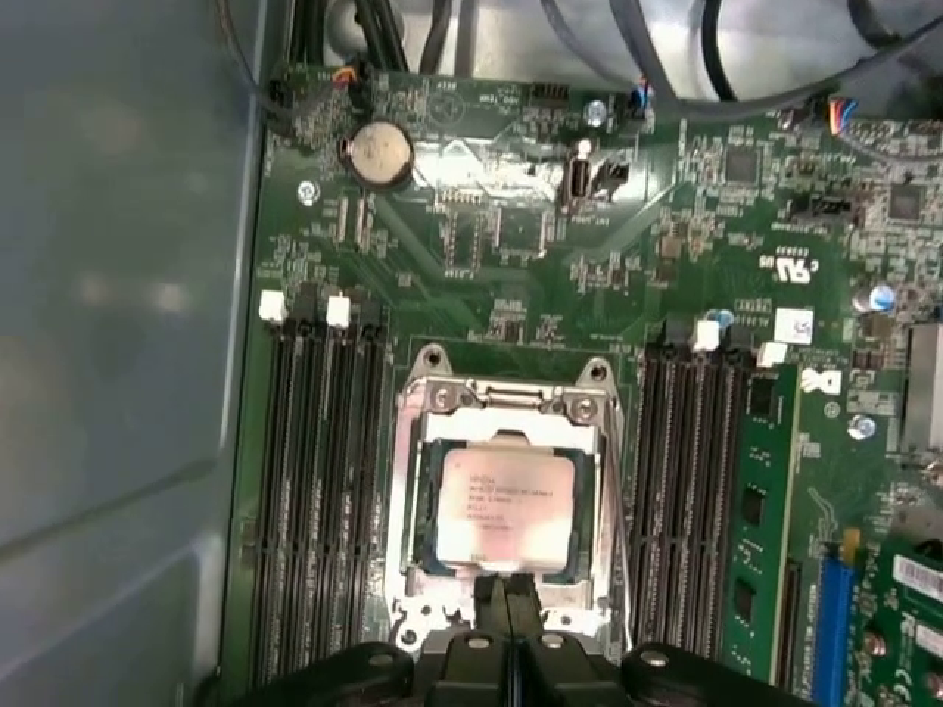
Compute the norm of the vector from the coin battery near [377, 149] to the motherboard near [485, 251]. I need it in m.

0.048 meters.

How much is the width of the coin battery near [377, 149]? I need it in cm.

2.2 centimeters.

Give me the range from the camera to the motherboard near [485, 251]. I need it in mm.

197 millimeters.

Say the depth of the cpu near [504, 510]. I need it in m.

0.189 meters.

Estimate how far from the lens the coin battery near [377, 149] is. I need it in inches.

7.5 inches.

